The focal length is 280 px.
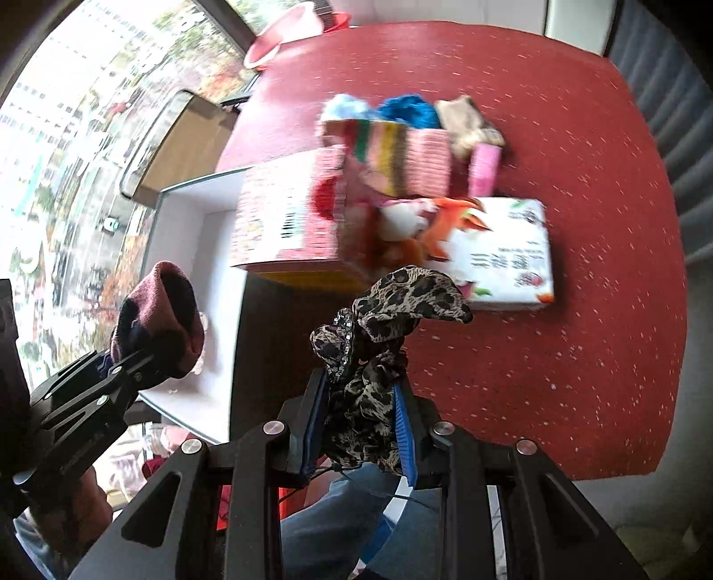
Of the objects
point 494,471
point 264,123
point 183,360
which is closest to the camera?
point 494,471

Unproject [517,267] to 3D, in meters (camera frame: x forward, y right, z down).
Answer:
(0.194, 0.126, -0.031)

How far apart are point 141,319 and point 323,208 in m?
0.127

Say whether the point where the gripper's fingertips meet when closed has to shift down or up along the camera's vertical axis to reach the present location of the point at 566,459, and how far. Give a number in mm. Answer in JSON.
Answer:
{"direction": "down", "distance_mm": 134}

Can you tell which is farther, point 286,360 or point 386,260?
point 286,360

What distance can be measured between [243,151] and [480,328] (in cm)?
43.6

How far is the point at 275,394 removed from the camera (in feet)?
0.917

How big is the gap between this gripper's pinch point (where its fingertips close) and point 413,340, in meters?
0.155

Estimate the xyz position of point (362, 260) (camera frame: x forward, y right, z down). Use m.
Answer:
(0.194, 0.002, -0.032)

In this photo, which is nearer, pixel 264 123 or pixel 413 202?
pixel 413 202

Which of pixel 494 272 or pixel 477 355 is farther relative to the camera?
pixel 477 355

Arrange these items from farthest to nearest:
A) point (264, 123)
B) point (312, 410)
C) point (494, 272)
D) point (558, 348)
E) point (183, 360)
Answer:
point (264, 123) > point (558, 348) > point (494, 272) > point (183, 360) > point (312, 410)

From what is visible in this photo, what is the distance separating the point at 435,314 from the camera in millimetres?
103

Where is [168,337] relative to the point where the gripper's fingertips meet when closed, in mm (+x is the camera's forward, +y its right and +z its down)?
(4, -114, -18)

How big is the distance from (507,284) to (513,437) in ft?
0.529

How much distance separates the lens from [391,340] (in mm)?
114

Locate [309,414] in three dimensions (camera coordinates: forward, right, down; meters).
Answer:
(0.082, -0.016, 0.035)

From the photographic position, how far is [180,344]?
0.140m

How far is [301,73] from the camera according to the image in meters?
0.374

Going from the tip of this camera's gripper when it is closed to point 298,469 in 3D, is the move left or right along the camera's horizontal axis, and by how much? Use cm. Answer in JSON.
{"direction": "left", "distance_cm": 1.8}

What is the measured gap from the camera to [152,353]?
122 millimetres

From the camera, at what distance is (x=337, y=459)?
10.4 cm

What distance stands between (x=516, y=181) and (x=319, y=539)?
0.515 m

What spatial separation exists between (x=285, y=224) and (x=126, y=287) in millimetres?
3248

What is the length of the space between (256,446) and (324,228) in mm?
121

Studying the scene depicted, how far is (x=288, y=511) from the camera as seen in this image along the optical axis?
0.579m

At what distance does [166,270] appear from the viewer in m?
0.133
